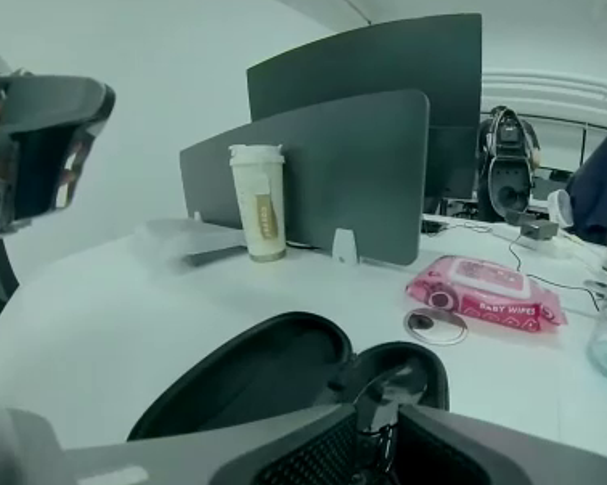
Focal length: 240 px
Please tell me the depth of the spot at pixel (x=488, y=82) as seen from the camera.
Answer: 1.977 m
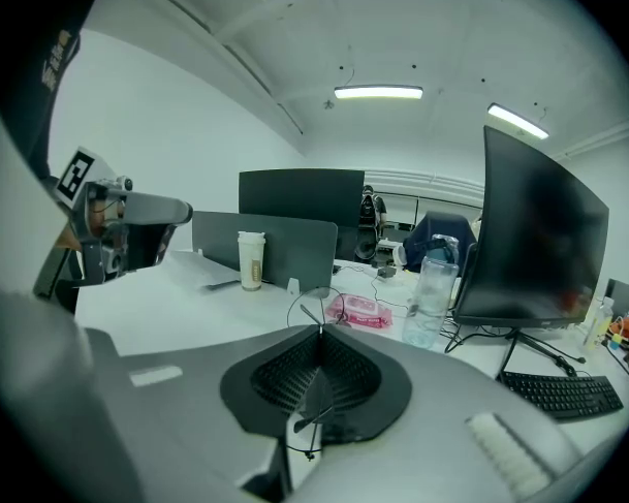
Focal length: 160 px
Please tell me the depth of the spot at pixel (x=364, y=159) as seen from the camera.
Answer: 2.889 m
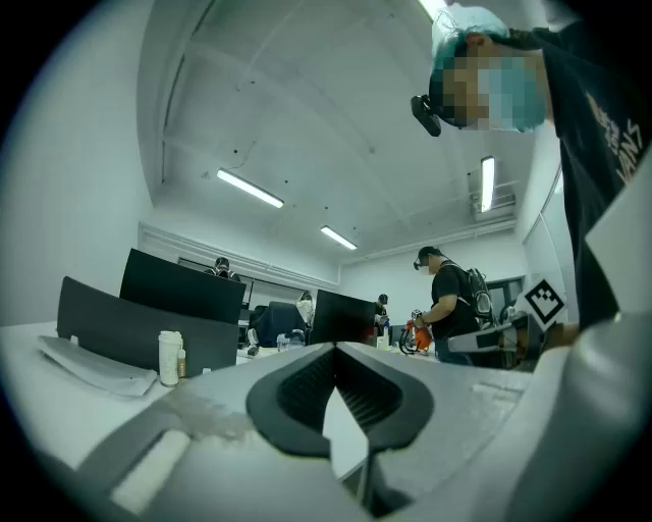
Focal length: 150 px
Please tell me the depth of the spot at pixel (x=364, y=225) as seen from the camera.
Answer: 3.854 m
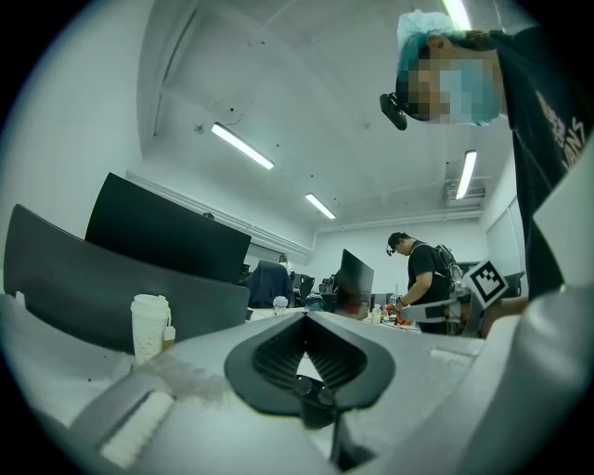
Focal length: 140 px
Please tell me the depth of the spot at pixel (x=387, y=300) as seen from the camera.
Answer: 2.131 m
